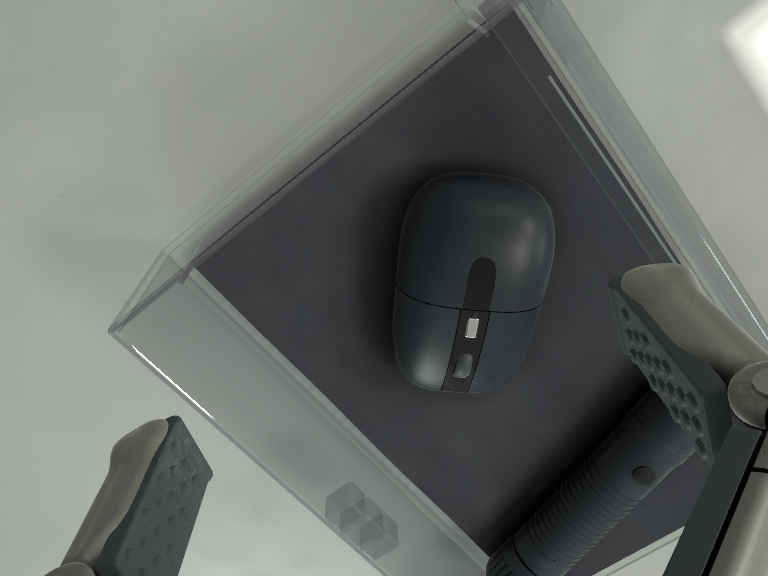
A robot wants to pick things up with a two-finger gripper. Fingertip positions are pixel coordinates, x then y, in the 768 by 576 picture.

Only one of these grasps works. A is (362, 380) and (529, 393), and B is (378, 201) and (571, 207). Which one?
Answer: B

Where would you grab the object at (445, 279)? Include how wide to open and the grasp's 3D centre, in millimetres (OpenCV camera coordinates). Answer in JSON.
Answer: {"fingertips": [[369, 277], [561, 283]], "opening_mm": 82, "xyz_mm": [35, -3, 299]}

